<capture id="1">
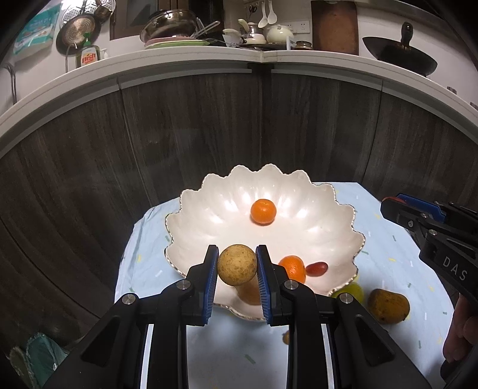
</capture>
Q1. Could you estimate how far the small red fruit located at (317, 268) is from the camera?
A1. 8.8in

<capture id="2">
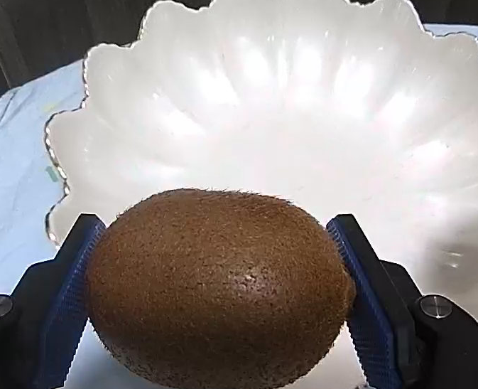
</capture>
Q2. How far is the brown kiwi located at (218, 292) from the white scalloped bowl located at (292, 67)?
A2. 10.2in

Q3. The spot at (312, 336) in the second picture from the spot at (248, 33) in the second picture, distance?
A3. 10.1in

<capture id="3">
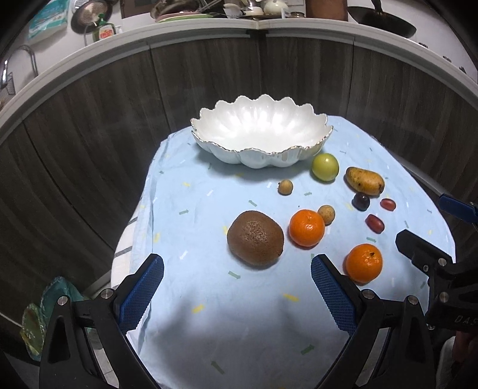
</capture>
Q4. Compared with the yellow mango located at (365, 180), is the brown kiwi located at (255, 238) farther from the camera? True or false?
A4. False

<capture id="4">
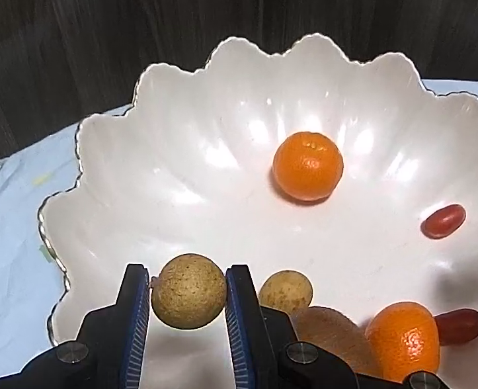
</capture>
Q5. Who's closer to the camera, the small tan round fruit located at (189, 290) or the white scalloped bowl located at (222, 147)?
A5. The small tan round fruit

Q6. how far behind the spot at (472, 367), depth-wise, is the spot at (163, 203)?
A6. 2.7in

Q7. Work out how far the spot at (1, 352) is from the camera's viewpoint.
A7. 7.4in

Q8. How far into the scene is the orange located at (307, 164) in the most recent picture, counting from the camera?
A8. 9.5in

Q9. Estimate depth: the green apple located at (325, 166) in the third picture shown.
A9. 10.4in

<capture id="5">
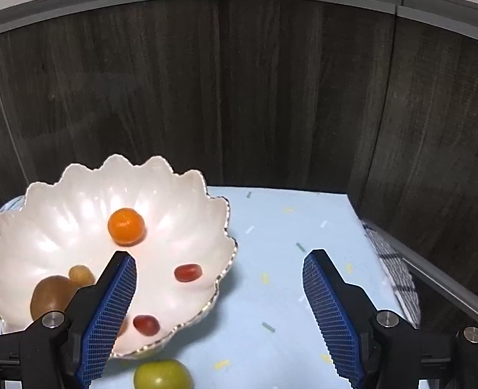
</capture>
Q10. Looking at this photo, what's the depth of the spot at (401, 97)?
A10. 13.8in

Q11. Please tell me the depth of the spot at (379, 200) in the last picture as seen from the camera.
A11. 17.4in

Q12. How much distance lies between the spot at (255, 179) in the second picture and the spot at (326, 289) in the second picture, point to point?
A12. 7.5in

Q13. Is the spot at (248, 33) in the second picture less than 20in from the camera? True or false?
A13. True

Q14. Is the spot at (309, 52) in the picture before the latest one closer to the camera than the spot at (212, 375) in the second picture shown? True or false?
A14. False

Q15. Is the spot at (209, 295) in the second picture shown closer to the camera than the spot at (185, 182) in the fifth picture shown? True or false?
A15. True

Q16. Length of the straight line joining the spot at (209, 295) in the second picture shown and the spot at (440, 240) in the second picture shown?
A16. 8.1in

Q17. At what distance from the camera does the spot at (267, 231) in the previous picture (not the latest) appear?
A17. 9.9in

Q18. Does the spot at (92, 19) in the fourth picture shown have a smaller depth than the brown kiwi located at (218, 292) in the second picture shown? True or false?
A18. False

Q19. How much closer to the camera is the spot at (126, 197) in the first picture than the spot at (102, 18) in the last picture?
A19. 2.3in

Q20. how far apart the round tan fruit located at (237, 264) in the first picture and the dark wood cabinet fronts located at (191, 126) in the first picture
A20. 16.5in

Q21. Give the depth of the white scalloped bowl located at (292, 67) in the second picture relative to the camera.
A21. 12.2in

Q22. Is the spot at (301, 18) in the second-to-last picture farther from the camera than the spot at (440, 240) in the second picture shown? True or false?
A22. True

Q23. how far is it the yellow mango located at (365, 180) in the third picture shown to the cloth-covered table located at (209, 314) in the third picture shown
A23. 11.4in

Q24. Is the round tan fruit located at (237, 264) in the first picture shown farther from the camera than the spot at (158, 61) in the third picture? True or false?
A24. False

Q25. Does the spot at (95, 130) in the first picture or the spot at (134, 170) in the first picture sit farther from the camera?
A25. The spot at (134, 170) in the first picture

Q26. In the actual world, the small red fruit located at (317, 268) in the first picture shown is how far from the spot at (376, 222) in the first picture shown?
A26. 8.2in

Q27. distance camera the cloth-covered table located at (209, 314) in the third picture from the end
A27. 6.5in

